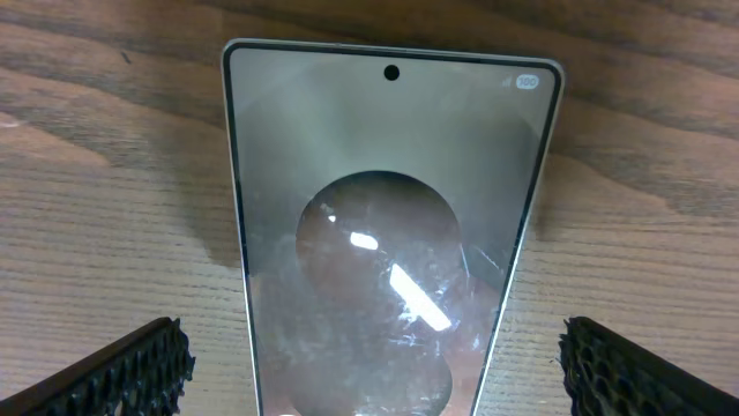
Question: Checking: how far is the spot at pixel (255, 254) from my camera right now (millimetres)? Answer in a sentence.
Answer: I'd say 107mm.

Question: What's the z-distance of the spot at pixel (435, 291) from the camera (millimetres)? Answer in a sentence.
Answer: It's 114mm away.

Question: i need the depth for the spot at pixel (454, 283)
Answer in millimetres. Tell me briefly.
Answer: Maybe 114mm.

